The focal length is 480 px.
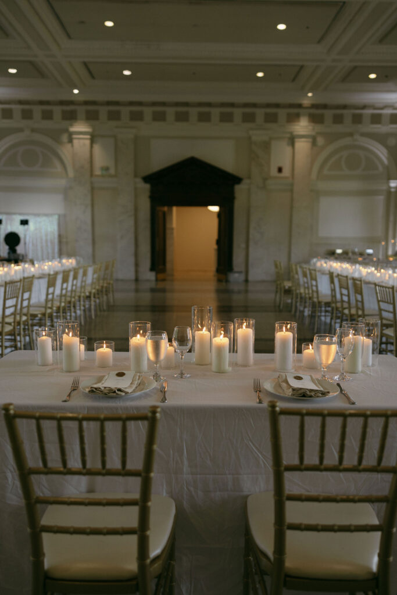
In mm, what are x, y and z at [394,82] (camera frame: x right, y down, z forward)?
(5504, -6051, 13500)

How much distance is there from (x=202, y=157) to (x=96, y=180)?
11.1 ft

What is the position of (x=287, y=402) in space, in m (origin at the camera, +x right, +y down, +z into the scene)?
(0.34, 0.40, 1.84)

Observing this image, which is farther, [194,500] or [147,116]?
[147,116]

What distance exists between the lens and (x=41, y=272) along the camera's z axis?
8312mm

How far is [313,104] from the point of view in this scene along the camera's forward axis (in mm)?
14570

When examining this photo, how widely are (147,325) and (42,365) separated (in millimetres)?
550

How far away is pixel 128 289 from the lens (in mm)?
12820

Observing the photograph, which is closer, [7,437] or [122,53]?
[7,437]

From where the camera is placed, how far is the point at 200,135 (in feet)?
49.2

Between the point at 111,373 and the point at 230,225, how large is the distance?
13.5 m

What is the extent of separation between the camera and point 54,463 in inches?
72.8

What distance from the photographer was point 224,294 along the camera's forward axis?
11750mm

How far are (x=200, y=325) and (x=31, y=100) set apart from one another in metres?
14.3

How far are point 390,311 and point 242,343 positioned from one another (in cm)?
330

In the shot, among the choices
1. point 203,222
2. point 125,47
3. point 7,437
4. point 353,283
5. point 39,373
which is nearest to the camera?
point 7,437

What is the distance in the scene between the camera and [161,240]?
15.9 meters

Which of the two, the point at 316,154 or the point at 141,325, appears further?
the point at 316,154

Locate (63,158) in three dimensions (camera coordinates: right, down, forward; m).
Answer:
(-4.21, -4.35, 15.00)

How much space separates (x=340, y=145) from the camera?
15102mm

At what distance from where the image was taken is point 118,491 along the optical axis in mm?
1830

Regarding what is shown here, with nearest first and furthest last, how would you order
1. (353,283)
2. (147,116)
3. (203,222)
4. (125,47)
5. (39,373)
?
(39,373)
(353,283)
(125,47)
(147,116)
(203,222)

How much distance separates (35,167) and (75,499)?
50.1ft
